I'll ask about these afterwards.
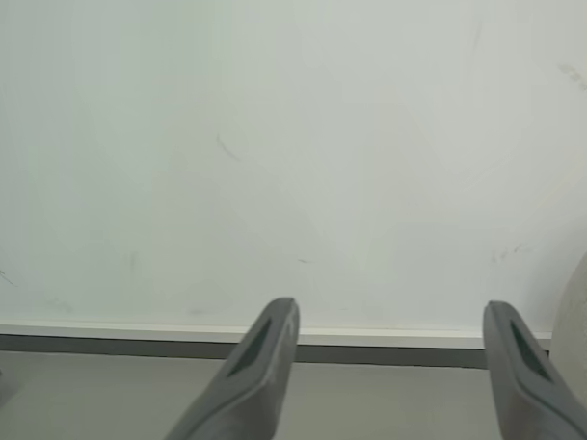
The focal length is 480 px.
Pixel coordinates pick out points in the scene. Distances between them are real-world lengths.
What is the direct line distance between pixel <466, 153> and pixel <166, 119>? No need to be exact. 15 inches.
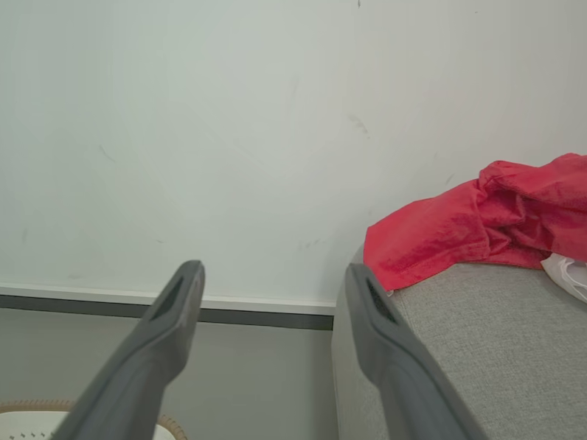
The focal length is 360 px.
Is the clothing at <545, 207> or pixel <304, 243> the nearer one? The clothing at <545, 207>.
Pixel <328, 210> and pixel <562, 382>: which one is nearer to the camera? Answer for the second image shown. Pixel <562, 382>.
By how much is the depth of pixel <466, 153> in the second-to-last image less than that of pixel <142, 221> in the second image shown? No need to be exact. 5 inches.
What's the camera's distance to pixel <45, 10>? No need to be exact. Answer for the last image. 21 inches.
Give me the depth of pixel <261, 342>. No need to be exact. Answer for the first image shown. 4 inches.
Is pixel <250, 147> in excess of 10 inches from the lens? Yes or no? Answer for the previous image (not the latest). Yes.
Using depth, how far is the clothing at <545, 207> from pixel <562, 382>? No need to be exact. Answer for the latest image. 6 inches.
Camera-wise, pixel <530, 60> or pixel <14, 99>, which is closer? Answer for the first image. Pixel <530, 60>.
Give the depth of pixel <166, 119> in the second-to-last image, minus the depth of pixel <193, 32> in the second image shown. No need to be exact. 5 inches.
